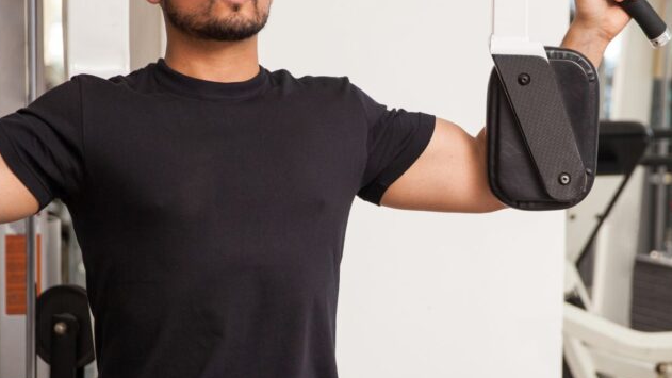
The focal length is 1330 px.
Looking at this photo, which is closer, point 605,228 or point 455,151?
point 455,151

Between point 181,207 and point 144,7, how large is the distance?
759mm

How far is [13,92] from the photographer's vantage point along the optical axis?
2.45m

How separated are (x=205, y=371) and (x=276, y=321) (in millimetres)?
103

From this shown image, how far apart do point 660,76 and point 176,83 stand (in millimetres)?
3139

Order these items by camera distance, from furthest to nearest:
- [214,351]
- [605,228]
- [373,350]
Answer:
1. [605,228]
2. [373,350]
3. [214,351]

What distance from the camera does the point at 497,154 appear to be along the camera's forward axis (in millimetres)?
1649

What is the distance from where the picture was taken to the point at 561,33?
2.46m

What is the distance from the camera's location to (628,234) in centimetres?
426

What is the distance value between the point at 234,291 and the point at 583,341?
2234 millimetres

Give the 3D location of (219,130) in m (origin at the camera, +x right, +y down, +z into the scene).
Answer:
(-0.14, -0.07, 1.62)

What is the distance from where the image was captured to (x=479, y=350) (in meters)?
2.44

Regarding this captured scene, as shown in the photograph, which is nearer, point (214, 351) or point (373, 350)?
point (214, 351)

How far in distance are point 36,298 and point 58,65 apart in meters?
4.43

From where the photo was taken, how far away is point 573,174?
64.4 inches

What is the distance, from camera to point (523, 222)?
2.44 meters

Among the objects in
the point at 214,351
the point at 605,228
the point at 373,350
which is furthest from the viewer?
the point at 605,228

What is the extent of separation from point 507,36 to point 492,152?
153mm

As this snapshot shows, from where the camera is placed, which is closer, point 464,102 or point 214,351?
point 214,351

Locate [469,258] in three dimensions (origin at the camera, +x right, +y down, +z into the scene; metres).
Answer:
(0.24, 0.13, 2.42)

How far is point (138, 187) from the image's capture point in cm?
157

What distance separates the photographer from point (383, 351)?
239cm

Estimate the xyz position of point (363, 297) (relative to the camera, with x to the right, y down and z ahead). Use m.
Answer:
(0.05, 0.19, 2.37)
